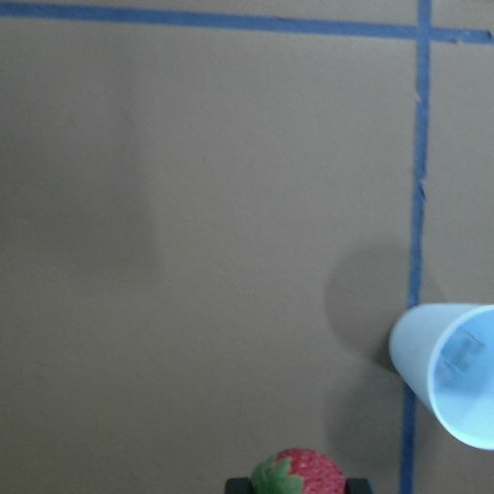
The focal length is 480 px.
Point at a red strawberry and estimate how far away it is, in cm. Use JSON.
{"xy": [297, 470], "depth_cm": 14.4}
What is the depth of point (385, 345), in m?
0.331
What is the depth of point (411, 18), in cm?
32.8
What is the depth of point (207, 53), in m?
0.314
